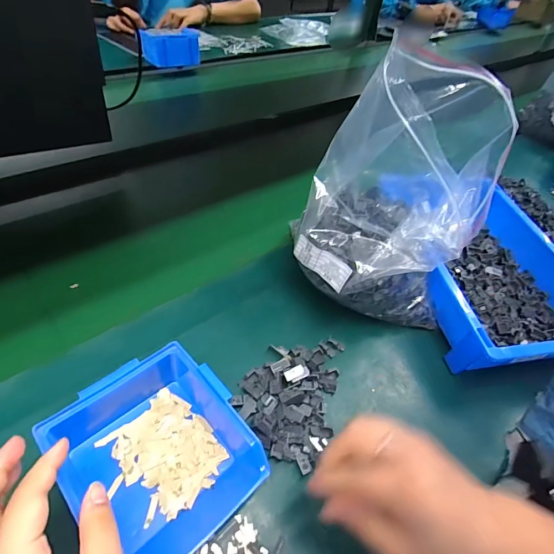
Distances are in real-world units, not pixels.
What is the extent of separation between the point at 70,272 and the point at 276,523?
1.183 ft

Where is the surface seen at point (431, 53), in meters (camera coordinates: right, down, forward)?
(0.768, -1.113, 1.793)

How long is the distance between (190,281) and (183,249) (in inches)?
2.48

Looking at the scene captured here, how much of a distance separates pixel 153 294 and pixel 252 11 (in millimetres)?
1282

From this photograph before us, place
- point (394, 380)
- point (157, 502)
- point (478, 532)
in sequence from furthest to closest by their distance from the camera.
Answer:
point (394, 380) > point (157, 502) > point (478, 532)

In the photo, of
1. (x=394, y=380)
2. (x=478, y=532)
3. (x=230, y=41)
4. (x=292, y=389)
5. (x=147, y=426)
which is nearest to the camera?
(x=478, y=532)

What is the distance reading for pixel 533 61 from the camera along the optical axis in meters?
1.900

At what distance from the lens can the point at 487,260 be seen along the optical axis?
53.0 cm

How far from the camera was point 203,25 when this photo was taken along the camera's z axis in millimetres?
1229

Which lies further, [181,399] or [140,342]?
[140,342]

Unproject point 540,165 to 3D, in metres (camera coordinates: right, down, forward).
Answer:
(0.663, -0.281, 0.905)

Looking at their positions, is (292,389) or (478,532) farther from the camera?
(292,389)

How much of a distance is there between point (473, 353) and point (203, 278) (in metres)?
0.325

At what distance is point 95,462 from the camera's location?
30.3 centimetres

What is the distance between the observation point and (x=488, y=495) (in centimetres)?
26.0

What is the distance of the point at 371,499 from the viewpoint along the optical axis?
0.238 meters

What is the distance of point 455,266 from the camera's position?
516 mm

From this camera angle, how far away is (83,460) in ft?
0.993

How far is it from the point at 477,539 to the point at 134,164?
64.5cm

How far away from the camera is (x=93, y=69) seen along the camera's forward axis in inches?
19.85

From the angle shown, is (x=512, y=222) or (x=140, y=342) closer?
(x=140, y=342)

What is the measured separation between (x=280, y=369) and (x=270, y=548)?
14.7 cm

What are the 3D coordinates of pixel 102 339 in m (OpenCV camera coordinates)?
(-0.186, 0.067, 0.384)
